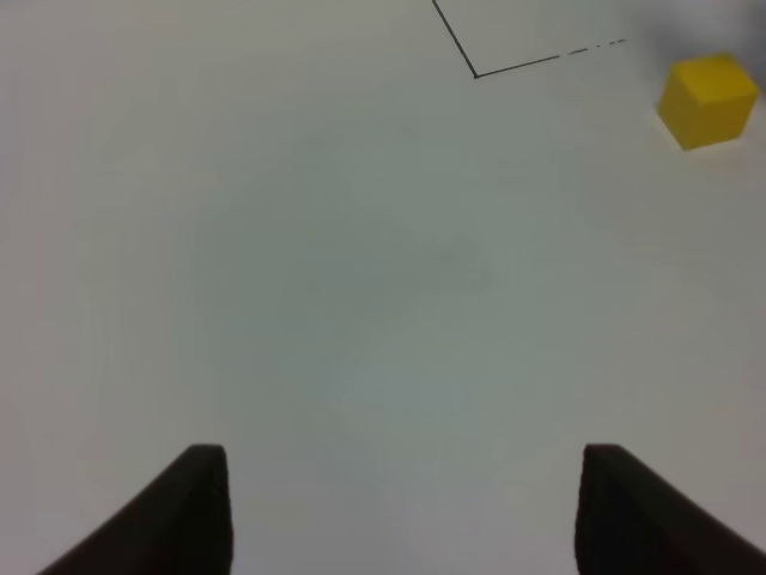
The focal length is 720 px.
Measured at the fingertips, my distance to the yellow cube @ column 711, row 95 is 0.417 m.
